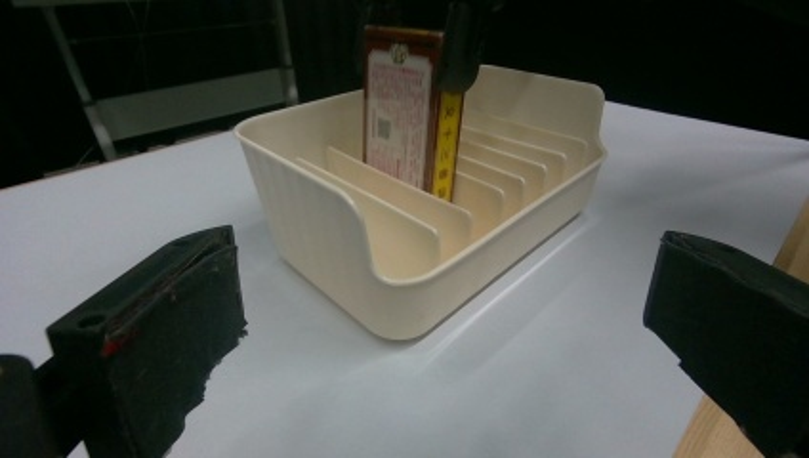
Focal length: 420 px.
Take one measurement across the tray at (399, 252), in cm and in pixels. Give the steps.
Physical size ≈ 22.9 cm
Edges: (274, 242), (604, 159)
Size in pixels = sqrt((604 - 274)^2 + (242 - 159)^2) = 340 px
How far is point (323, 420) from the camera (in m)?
0.187
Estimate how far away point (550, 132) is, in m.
0.327
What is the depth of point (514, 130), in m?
0.348
